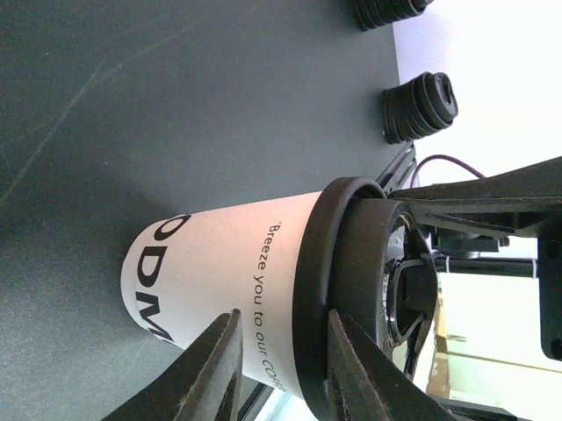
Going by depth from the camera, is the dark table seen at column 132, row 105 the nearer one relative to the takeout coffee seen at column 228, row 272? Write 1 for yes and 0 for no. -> 0
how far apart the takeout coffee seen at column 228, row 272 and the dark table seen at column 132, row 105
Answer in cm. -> Roughly 10.1 centimetres
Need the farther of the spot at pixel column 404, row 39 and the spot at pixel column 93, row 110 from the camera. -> The spot at pixel column 404, row 39
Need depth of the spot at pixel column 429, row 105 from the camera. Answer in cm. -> Roughly 48.0 centimetres
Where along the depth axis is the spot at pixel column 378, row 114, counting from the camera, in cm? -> Roughly 50.9 centimetres
